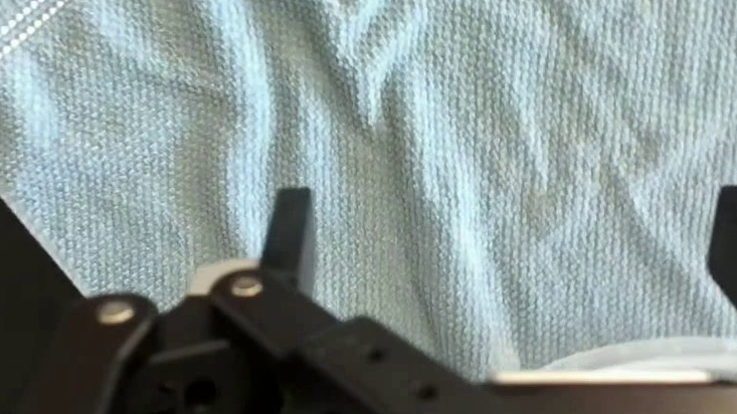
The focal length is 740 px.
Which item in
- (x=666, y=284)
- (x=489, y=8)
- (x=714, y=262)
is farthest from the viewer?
(x=666, y=284)

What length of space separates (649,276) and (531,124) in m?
0.11

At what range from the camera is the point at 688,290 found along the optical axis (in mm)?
400

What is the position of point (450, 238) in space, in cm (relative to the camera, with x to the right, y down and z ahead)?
(4.4, 1.6, 39.2)

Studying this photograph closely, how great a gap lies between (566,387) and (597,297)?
0.33 m

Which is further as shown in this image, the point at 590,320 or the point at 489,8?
the point at 590,320

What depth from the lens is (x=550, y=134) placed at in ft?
1.26

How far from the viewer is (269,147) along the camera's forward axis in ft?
1.30

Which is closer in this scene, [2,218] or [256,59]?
[256,59]

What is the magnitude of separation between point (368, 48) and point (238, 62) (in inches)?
2.69

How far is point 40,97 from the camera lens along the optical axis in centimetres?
39.8

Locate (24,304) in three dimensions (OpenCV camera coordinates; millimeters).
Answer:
(-198, 56, 434)

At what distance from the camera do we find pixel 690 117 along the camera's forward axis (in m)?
0.38

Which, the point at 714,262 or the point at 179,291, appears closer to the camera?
the point at 714,262

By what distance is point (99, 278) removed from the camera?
424 millimetres

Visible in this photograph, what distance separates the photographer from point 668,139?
0.38 metres

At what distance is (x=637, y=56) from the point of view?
371 mm

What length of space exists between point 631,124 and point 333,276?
0.18m

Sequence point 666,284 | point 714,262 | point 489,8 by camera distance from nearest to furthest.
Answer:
point 714,262 → point 489,8 → point 666,284

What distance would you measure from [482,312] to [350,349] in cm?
32.0

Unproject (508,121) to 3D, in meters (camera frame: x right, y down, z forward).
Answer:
(0.073, -0.045, 0.383)

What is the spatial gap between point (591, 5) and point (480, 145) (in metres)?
0.09

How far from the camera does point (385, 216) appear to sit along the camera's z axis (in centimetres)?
40.3
